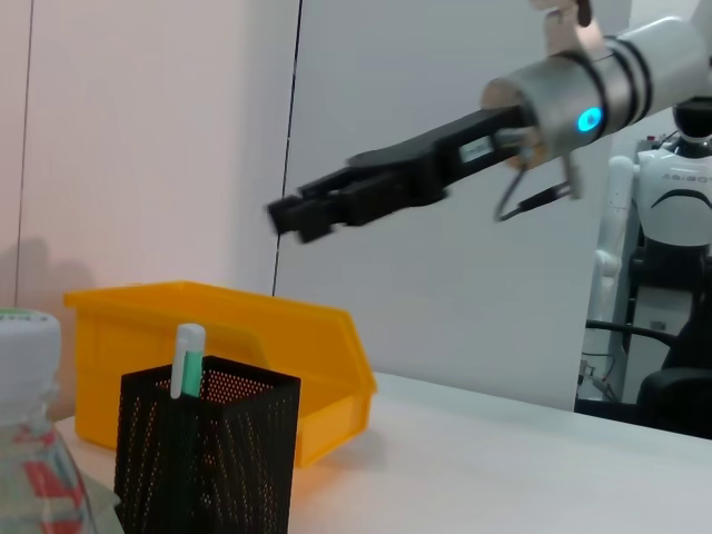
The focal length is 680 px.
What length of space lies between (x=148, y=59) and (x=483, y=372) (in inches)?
20.08

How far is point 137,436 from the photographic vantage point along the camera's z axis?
35.9cm

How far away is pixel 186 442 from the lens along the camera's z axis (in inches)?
13.41

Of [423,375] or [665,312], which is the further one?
[665,312]

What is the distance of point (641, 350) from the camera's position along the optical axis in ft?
7.762

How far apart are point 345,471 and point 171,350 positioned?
171 mm

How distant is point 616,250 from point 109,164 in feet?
6.291

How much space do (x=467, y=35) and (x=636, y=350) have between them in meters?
1.883

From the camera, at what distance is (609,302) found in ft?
7.350

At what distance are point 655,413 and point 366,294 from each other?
0.741 metres

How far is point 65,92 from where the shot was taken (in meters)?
0.570

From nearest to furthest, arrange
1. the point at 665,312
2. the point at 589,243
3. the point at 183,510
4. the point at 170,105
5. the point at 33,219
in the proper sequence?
the point at 183,510, the point at 33,219, the point at 170,105, the point at 589,243, the point at 665,312

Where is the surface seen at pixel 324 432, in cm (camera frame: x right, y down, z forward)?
(-1.7, 11.7, 48.6)

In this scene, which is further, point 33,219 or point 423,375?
point 423,375

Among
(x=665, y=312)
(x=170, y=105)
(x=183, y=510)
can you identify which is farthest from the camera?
(x=665, y=312)

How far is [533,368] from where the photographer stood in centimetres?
80.4

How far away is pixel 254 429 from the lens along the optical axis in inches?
14.01

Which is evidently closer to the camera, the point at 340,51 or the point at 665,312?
the point at 340,51

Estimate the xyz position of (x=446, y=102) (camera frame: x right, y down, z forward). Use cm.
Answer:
(11.7, -19.8, 80.7)

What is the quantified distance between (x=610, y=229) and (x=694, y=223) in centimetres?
24.0

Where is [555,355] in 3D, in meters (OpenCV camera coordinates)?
(0.242, 0.101, 0.795)

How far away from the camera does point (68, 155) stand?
0.582 metres

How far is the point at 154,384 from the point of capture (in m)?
0.386
